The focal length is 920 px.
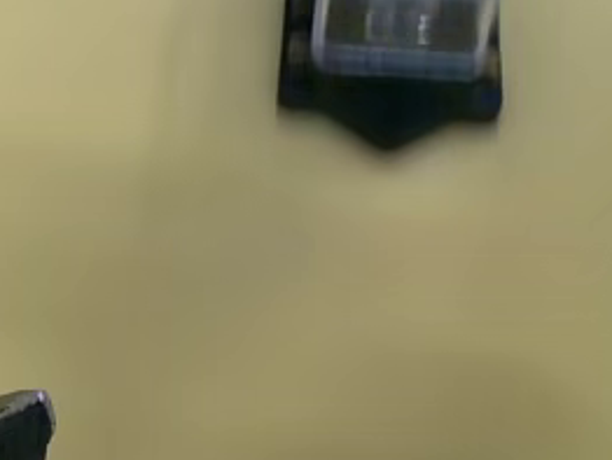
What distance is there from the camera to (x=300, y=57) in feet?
0.690

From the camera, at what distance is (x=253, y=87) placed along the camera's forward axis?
8.53 inches

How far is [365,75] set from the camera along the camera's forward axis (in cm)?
21.3

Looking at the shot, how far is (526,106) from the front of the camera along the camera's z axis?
0.216 meters

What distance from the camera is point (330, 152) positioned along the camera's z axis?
0.680ft
